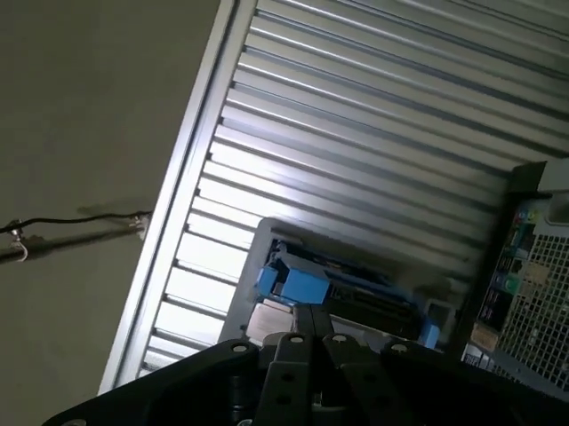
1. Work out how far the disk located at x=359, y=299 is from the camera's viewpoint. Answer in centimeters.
22.4 cm
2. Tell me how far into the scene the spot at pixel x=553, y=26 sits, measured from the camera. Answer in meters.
0.368 m
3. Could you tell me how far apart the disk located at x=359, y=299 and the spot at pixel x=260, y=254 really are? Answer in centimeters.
16.1 cm
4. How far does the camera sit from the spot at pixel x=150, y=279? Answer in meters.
0.378 m
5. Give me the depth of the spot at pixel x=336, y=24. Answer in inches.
14.5 in
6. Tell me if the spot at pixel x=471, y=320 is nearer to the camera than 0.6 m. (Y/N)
Y
